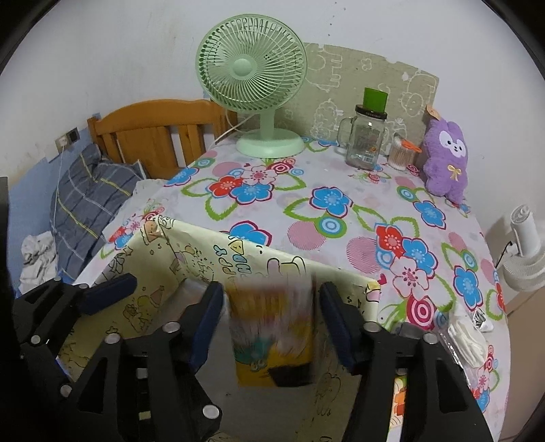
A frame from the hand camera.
Which is more close to camera, the spot at (367, 238) or the box at (153, 265)?
a. the box at (153, 265)
b. the spot at (367, 238)
a. the box at (153, 265)
Which object lies further away from the lens, the spot at (386, 297) or the spot at (242, 411)?
a. the spot at (386, 297)
b. the spot at (242, 411)
a. the spot at (386, 297)
How far is the box at (153, 265) to the blurred yellow packet at (273, 333)?
a. 124 mm
b. 72 mm
c. 41 mm
a. 124 mm
